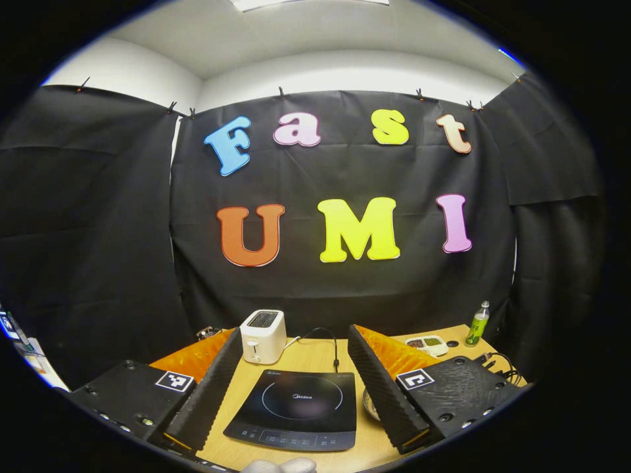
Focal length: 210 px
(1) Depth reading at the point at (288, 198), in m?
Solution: Roughly 0.837 meters.
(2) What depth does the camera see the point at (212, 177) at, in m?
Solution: It's roughly 0.852 meters from the lens.
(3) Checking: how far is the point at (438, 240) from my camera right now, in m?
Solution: Looks like 0.772 meters.
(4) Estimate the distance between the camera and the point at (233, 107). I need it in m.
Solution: Somewhere near 0.843 meters.
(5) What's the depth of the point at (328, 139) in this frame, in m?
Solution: Maybe 0.822 meters.
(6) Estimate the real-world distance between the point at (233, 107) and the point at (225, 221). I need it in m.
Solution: Around 0.704 meters, point to point.
